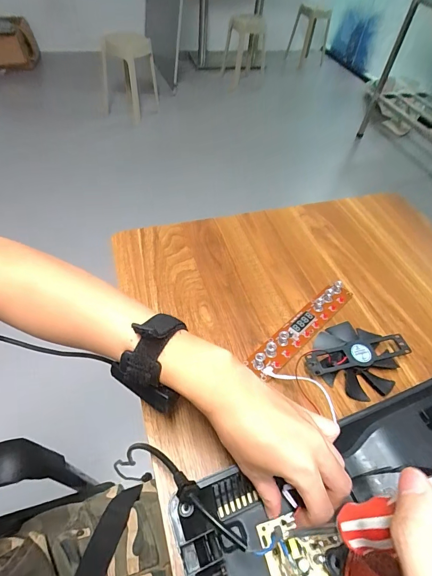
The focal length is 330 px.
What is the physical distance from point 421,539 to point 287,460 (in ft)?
0.399

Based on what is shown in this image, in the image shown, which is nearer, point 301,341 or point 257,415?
point 257,415

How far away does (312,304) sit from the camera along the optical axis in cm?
48.6

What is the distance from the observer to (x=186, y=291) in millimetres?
495

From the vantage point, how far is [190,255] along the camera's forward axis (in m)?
0.545

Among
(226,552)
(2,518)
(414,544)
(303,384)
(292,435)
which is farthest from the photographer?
(2,518)

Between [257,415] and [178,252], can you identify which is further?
[178,252]

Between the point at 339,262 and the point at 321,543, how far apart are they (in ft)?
1.294

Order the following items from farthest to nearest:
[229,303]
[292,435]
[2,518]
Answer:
[2,518], [229,303], [292,435]

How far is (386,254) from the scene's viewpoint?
1.893 feet

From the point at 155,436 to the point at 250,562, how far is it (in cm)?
14.4

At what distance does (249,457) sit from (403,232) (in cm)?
54.0

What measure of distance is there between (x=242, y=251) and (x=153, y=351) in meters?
0.318

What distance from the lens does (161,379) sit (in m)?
0.276

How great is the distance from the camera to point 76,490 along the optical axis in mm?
572

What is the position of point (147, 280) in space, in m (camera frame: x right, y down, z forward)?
(-0.103, -0.011, 0.502)

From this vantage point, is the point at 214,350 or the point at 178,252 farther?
the point at 178,252

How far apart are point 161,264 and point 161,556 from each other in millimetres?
390

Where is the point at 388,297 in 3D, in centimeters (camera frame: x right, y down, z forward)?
(26.9, 1.4, 51.7)

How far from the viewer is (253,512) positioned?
1.009 ft

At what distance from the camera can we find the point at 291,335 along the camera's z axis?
448mm

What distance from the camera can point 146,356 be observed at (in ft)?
0.885

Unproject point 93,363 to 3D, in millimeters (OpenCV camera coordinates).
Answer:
(-238, 147, 646)
